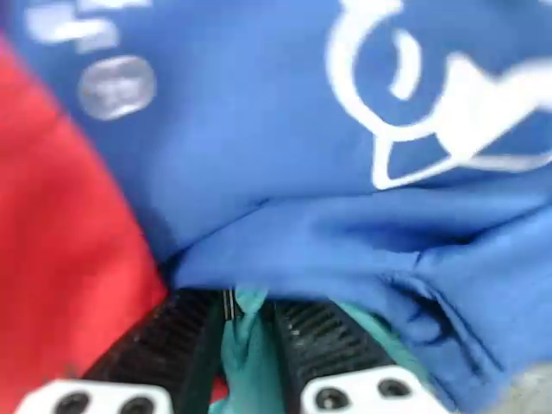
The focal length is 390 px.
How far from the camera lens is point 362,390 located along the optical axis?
0.073 meters

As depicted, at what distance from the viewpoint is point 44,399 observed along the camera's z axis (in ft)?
0.231

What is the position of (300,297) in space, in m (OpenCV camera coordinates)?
(0.009, 0.025, 0.106)

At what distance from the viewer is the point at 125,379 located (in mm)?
79

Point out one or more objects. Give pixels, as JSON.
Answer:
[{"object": "blue shirt", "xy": [345, 155]}, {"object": "red shirt", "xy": [60, 260]}, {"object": "teal shirt", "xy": [246, 346]}]

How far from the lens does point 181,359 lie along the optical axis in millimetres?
85

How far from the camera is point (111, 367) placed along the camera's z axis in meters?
0.082

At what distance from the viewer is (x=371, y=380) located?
0.246 feet

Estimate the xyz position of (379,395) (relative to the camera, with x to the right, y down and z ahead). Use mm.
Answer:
(20, 35, 72)

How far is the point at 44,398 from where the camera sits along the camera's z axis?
71mm

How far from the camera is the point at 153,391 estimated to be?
7.2cm
